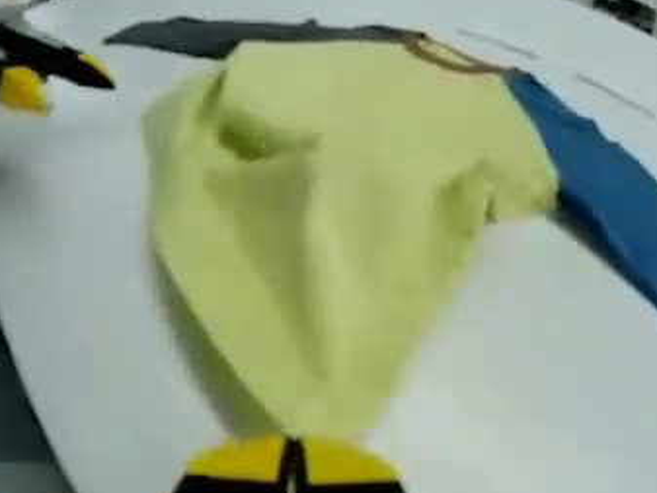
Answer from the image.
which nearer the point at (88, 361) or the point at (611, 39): the point at (88, 361)
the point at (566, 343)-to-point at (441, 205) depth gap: 2.0 inches
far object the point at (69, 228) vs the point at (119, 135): the point at (119, 135)
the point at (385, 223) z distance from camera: 8.1 inches
